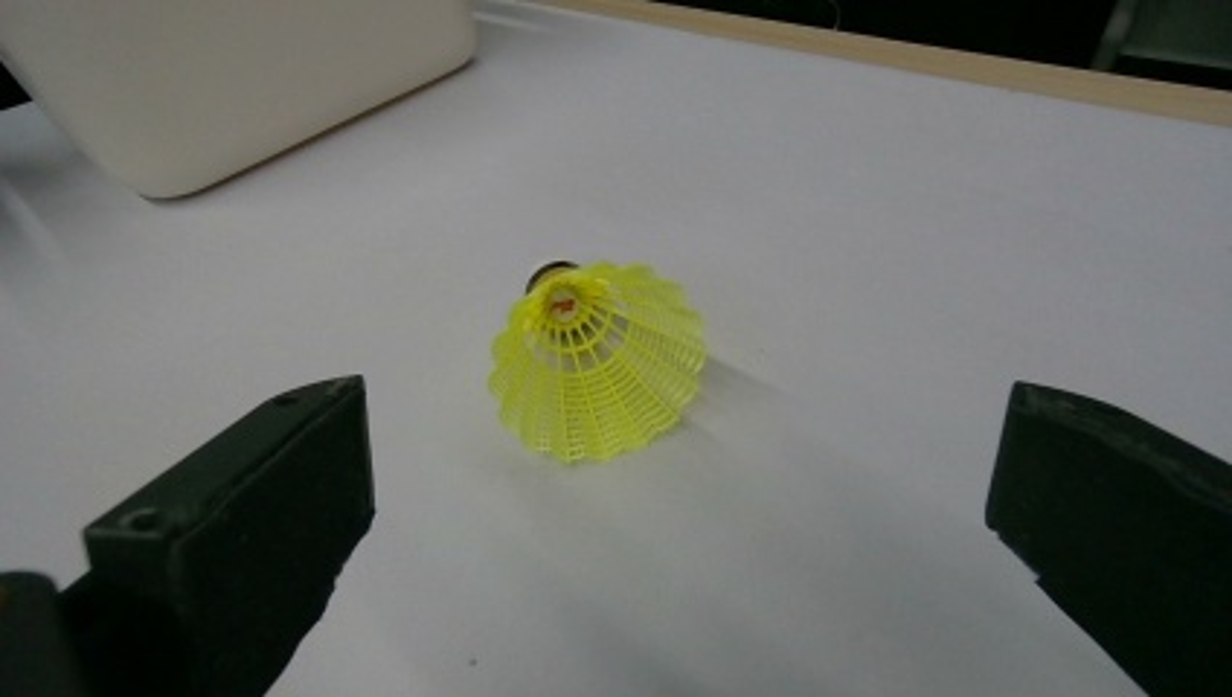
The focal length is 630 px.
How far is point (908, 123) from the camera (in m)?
0.32
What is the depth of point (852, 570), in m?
0.16
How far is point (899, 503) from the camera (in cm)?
17.3
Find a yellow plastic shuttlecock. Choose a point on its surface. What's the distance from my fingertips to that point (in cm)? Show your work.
Where the fingertips would meet: at (664, 396), depth ≈ 11.2 cm
Yellow plastic shuttlecock: at (600, 349), depth ≈ 22.4 cm
Ahead = object depth - fingertip depth = 22.4 - 11.2 = 11.2 cm
Right of the fingertips ≈ -1.4 cm
Down from the fingertips ≈ -0.8 cm
Distance = √(ahead² + right² + down²) = √(11.2² + (-1.4)² + (-0.8)²) = 11.3 cm
